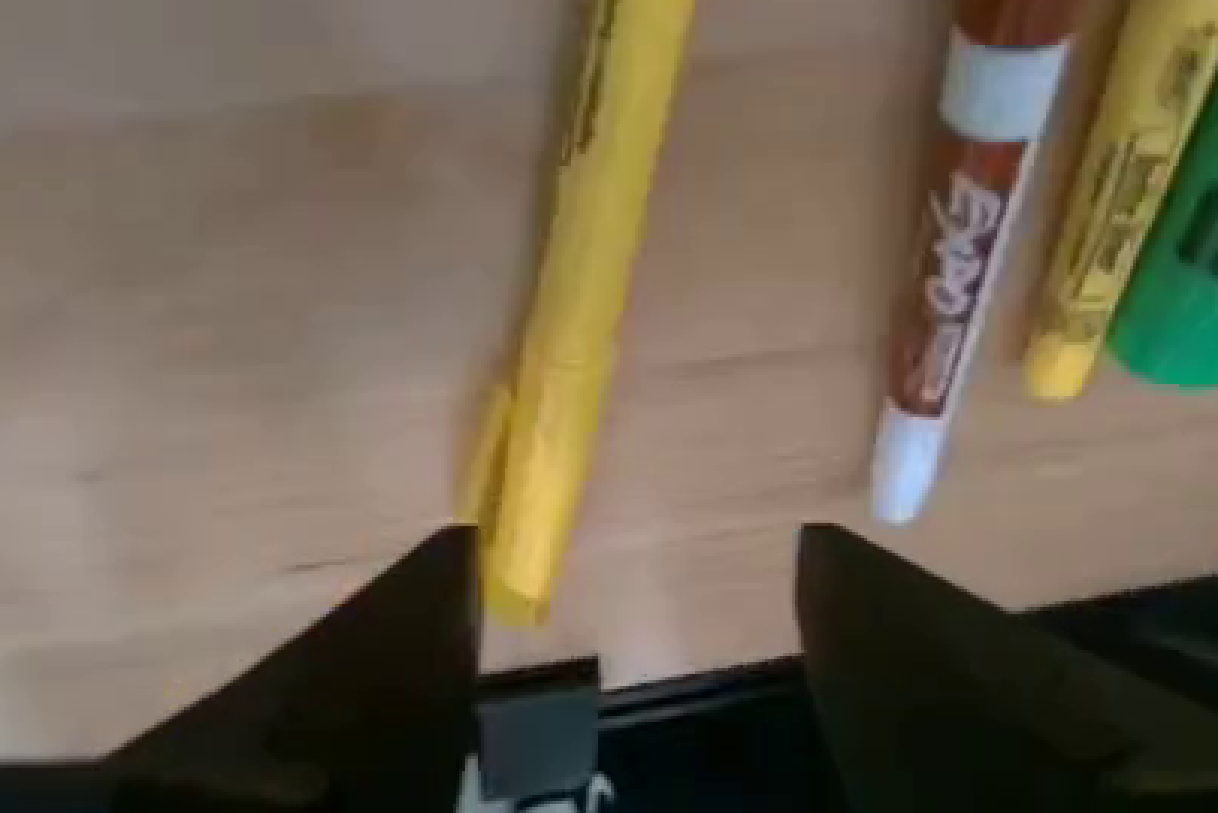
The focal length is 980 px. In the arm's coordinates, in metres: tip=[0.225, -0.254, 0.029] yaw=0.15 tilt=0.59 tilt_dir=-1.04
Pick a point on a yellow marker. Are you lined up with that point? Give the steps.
Yellow marker: pixel (605, 185)
Going straight down, the gripper lands at: (579, 376)
Offset right in the image ~ 0.003 m
Offset up in the image ~ 0.030 m
Image right, in the arm's axes = (cos(yaw), sin(yaw)) = (cos(0.15), sin(0.15)) = (0.989, 0.149)
Image up, in the arm's axes = (-sin(yaw), cos(yaw)) = (-0.149, 0.989)
Move = offset right * image right + offset up * image up = 0.003 * (0.989, 0.149) + 0.030 * (-0.149, 0.989) = (-0.002, 0.030) m
Target = tip + move = (0.225, -0.254) + (-0.002, 0.030) = (0.223, -0.224) m
Length of the move = sqrt((-0.002)**2 + 0.030**2) = 0.030 m
Lined up (within 0.02 m)? 0.030 >= 0.02, so no
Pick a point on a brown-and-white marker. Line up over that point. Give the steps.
Brown-and-white marker: pixel (971, 185)
Going straight down, the gripper lands at: (579, 376)
Offset right in the image ~ 0.045 m
Offset up in the image ~ 0.025 m
Image right, in the arm's axes = (cos(yaw), sin(yaw)) = (cos(0.15), sin(0.15)) = (0.989, 0.149)
Image up, in the arm's axes = (-sin(yaw), cos(yaw)) = (-0.149, 0.989)
Move = offset right * image right + offset up * image up = 0.045 * (0.989, 0.149) + 0.025 * (-0.149, 0.989) = (0.041, 0.031) m
Target = tip + move = (0.225, -0.254) + (0.041, 0.031) = (0.266, -0.223) m
Length of the move = sqrt(0.041**2 + 0.031**2) = 0.051 m
Lined up to begin with (within 0.02 m)? 0.051 >= 0.02, so no
